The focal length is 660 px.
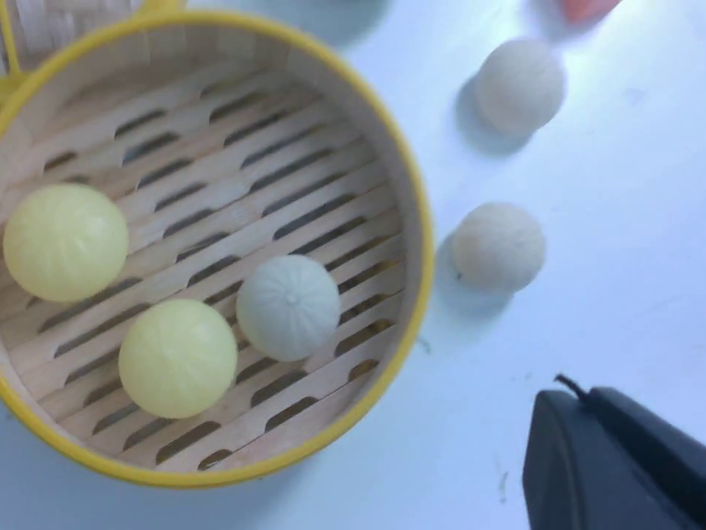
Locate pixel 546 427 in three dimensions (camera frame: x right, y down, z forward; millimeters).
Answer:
(31, 26, 108)

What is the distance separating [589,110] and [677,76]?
0.066 metres

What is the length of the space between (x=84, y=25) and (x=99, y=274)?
0.446 feet

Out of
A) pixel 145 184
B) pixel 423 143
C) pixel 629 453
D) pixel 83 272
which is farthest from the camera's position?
pixel 423 143

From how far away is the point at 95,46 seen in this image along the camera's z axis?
30.2cm

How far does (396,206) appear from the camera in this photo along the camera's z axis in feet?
1.172

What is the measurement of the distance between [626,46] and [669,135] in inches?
2.45

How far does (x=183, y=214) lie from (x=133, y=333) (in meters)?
0.070

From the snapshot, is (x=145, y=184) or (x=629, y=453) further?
(x=145, y=184)

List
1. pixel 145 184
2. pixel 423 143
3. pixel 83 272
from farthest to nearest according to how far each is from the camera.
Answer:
1. pixel 423 143
2. pixel 145 184
3. pixel 83 272

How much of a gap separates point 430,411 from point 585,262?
13.2cm

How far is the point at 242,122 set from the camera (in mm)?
349

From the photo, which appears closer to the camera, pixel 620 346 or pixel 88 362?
pixel 88 362

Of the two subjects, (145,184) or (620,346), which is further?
(620,346)

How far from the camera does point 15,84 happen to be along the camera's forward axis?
0.334 metres

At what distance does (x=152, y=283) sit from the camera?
331mm

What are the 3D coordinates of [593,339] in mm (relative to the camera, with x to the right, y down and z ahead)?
(143, 45, 404)

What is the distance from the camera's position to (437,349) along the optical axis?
1.262 feet

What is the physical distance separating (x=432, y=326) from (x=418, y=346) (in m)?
0.015

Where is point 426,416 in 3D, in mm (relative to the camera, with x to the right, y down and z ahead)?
(41, 86, 378)

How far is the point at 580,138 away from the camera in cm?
41.9

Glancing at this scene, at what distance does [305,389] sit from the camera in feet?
1.098

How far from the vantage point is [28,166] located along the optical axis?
32.2 centimetres
